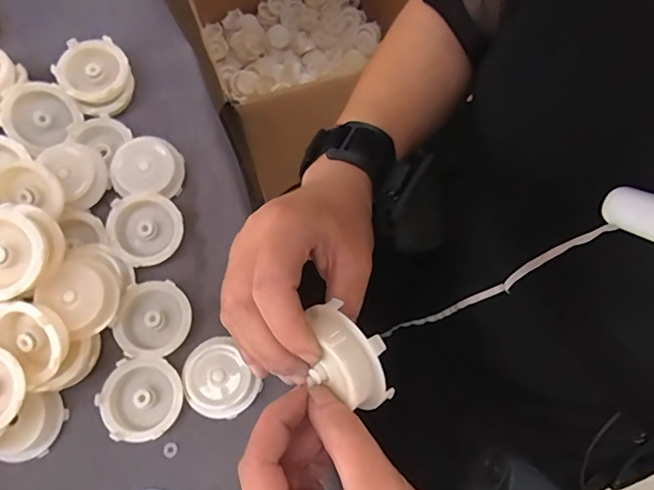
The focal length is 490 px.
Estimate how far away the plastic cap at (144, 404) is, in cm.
34.0
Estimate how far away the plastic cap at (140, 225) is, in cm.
37.3
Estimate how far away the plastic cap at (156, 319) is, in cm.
35.4
